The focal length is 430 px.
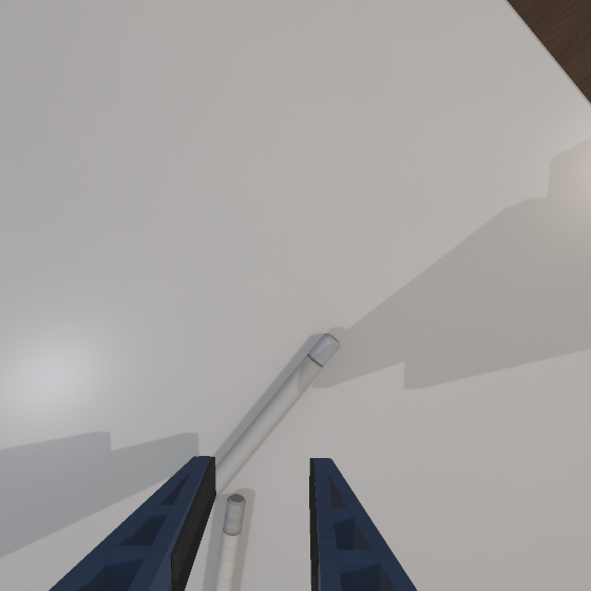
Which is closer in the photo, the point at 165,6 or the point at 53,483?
the point at 165,6

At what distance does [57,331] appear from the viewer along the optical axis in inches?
6.31

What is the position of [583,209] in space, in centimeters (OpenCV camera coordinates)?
(10.1, -3.0, 15.1)

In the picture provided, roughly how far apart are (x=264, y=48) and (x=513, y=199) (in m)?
0.100

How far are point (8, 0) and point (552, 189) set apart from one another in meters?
0.196

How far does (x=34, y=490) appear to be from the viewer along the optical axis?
0.169m

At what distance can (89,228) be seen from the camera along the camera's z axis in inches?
6.10

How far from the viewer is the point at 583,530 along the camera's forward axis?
0.549 feet

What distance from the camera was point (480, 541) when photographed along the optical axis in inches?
6.65

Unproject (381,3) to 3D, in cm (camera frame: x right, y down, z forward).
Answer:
(2.9, -9.7, 14.4)

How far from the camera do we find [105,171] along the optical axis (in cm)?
15.2

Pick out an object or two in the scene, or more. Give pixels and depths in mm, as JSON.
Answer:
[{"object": "pen", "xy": [275, 410], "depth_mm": 155}]

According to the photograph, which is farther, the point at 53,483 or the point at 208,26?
the point at 53,483

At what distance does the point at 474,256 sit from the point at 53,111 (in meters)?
0.156

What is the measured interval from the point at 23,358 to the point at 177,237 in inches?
2.93

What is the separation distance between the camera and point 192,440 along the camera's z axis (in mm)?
165

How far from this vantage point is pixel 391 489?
16.6cm
